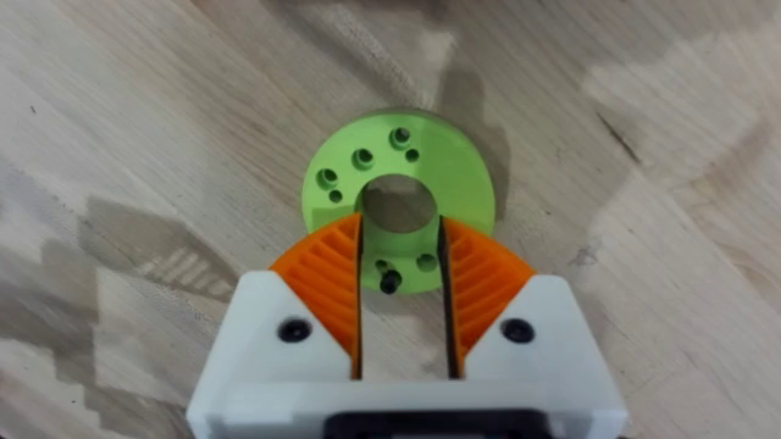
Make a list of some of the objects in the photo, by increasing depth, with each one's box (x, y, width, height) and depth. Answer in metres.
- black screw: [500, 318, 34, 26]; 0.107 m
- black screw: [277, 318, 35, 25]; 0.113 m
- green round plastic disc: [303, 112, 192, 182]; 0.163 m
- black screw: [380, 269, 21, 26]; 0.187 m

